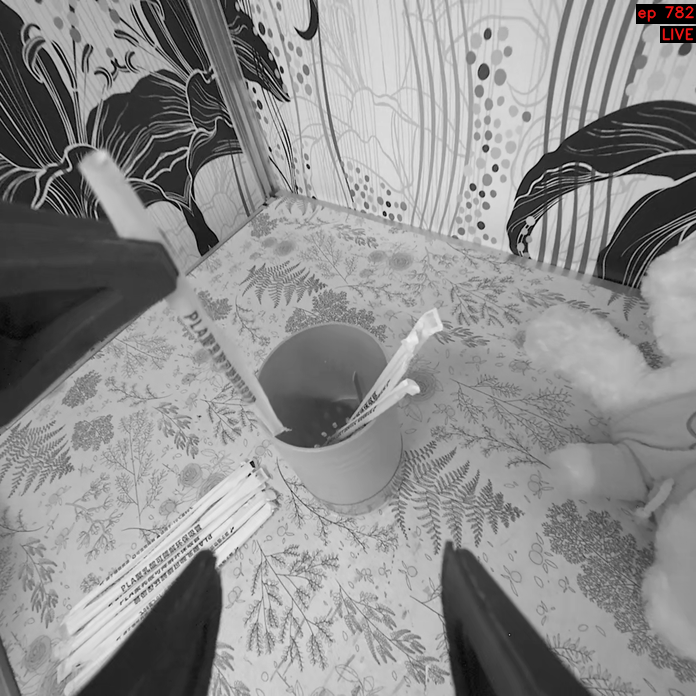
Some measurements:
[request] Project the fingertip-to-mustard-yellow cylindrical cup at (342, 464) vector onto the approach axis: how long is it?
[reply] 0.165 m.
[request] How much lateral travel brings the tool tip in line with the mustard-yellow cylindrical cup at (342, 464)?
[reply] Right 0.006 m.
